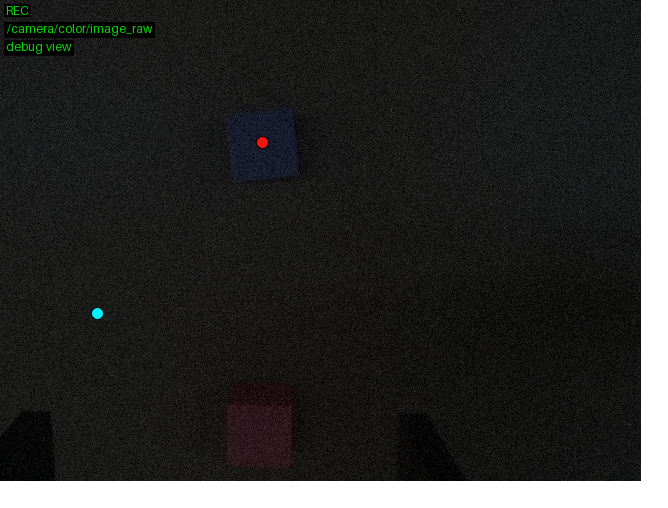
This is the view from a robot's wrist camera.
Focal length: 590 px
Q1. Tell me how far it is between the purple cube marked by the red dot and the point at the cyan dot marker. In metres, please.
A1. 0.249 m

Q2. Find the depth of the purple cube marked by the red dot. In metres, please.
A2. 0.518 m

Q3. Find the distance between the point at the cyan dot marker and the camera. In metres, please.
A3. 0.584 m

